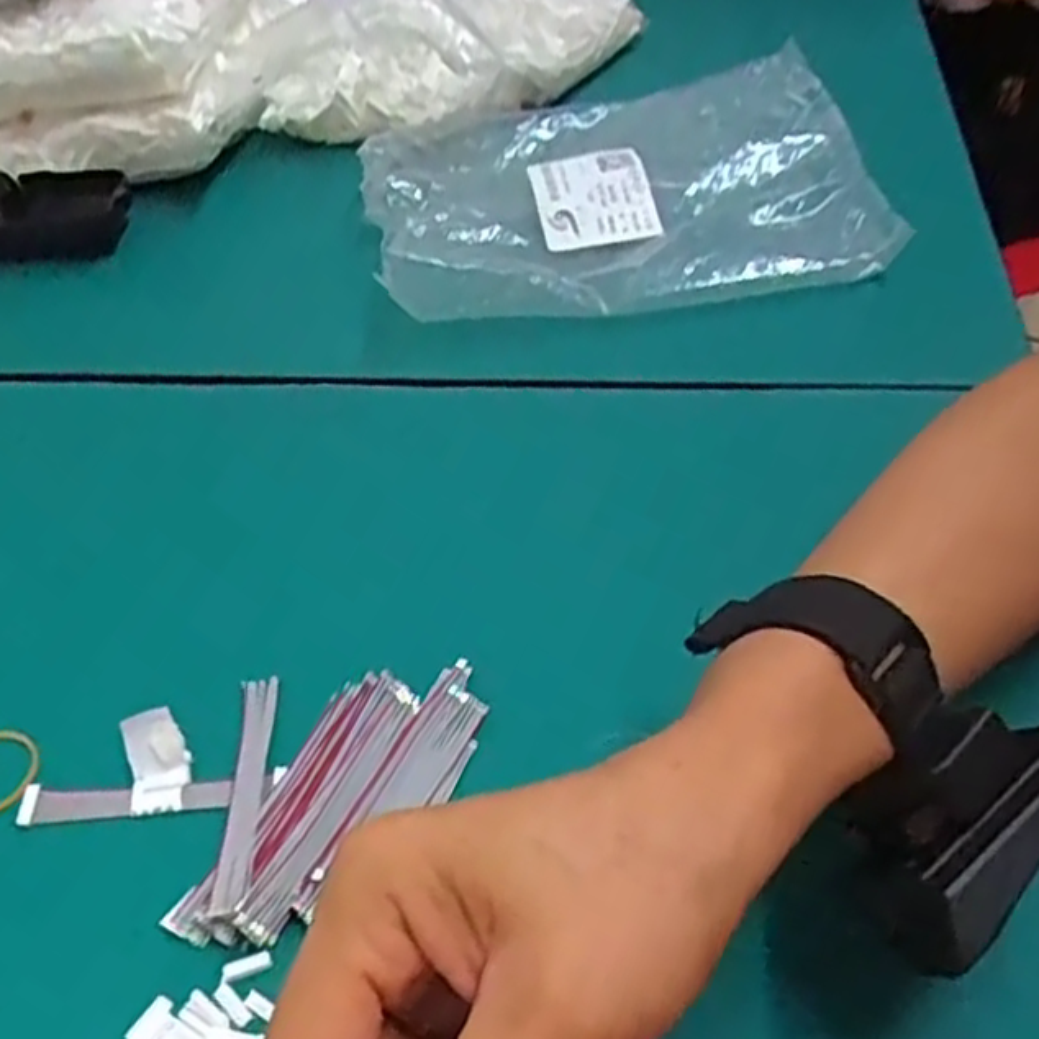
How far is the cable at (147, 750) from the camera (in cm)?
33.5
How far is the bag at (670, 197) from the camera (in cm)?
52.1
